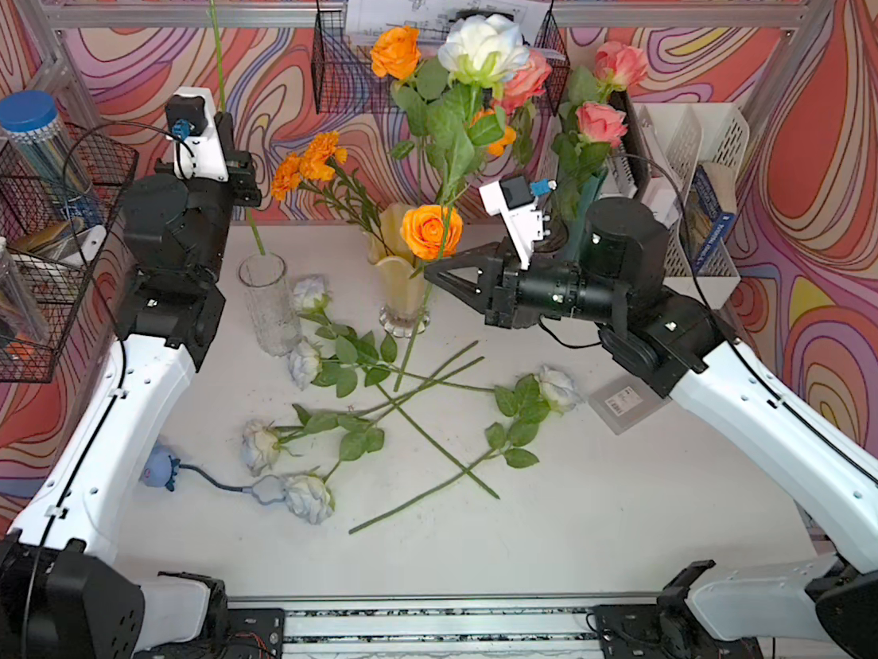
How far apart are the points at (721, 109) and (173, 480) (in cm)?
111.3
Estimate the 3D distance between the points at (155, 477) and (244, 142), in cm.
61.9
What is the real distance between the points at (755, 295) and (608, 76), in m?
0.535
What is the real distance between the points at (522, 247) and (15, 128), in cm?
61.9
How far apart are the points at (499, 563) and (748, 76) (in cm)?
91.3
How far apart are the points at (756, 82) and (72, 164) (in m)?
1.109
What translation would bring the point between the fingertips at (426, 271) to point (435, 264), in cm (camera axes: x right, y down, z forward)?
0.9, -0.7, -1.2
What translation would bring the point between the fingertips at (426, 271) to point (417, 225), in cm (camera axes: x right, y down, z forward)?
-0.8, -5.3, 4.0
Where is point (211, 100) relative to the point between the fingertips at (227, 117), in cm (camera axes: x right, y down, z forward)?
1.2, 1.2, -10.2
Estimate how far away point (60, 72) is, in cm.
95.0
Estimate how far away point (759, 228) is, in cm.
106.7
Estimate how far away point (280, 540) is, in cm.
83.9
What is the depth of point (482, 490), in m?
0.878
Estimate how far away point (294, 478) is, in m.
0.844
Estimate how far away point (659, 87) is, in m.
1.035
